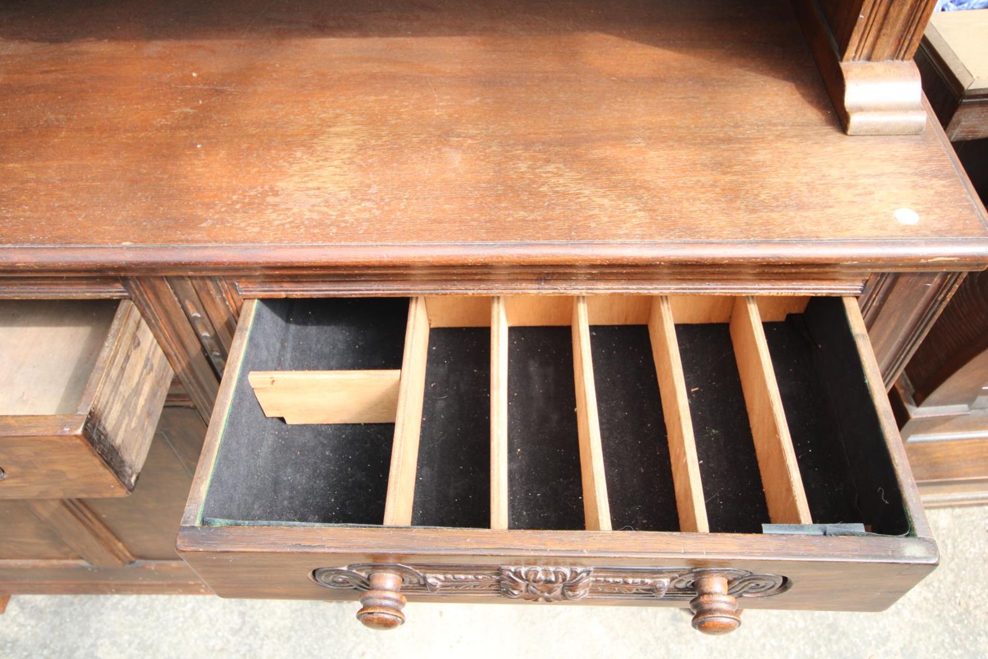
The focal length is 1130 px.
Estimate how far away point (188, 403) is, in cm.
96.8
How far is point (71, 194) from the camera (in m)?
0.814
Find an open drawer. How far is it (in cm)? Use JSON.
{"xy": [558, 455], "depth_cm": 89.9}
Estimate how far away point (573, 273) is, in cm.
79.2
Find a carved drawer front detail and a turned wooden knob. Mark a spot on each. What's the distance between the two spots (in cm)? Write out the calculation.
Carved drawer front detail: pixel (553, 583), depth ≈ 74.4 cm
Turned wooden knob: pixel (383, 602), depth ≈ 75.0 cm
Difference in the image plane ≈ 11.4 cm
Depth difference = 75.0 − 74.4 = 0.6 cm
Distance = √(difference in the image plane² + depth difference²) = √(11.4² + 0.6²) = 11.4 cm
